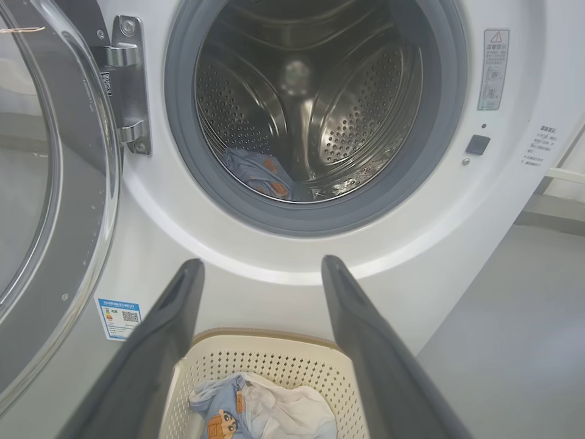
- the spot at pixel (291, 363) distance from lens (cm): 48.9
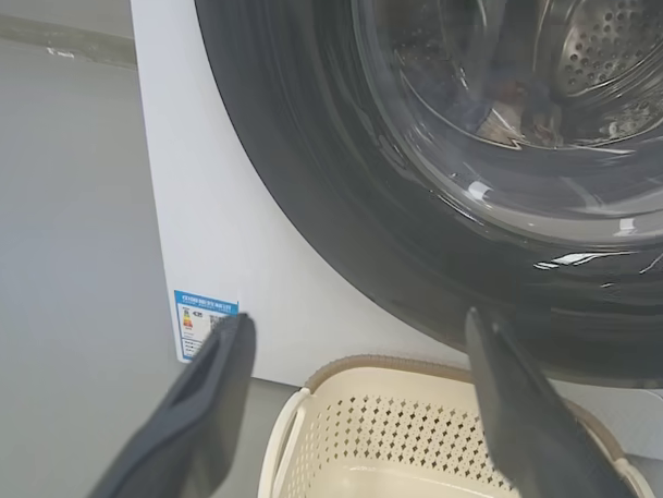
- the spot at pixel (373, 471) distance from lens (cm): 55.2
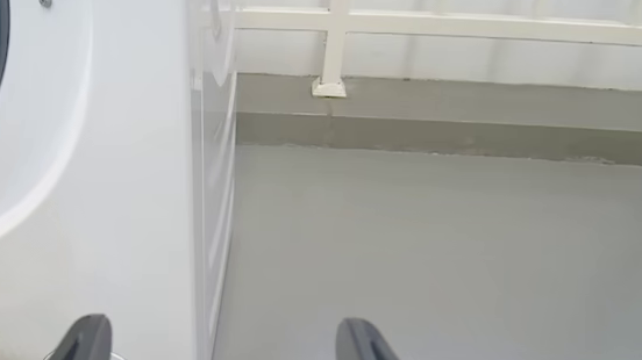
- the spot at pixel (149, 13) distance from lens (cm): 35.6
